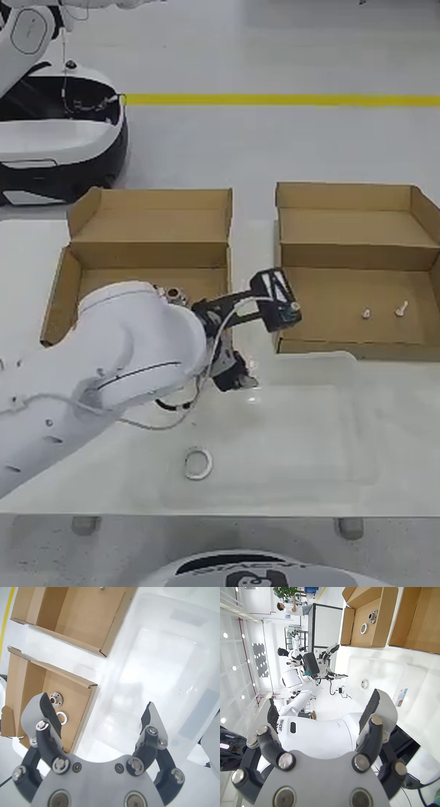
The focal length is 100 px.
- Kindly provide the distance between the spot at pixel (75, 719) and the spot at pixel (206, 724).
[1] 3.2 inches
[2] 14.7 inches
[3] 1.5 inches
[4] 6.8 inches
- 2
- How much more distant than the spot at pixel (74, 783) is the spot at pixel (75, 719)?
[1] 38.7 inches
[2] 11.3 inches
[3] 25.7 inches
[4] 17.1 inches
- 2
- distance the silver plate at (97, 781) and the spot at pixel (74, 783)
Report lengths in inches.
- 0.5 inches
- The silver plate at (97, 781) — depth?
[1] 3.7 inches
[2] 1.2 inches
[3] 2.1 inches
- 3
- What depth would a depth sensor at the camera report for the spot at pixel (146, 642)?
[1] 4.9 inches
[2] 10.5 inches
- 2
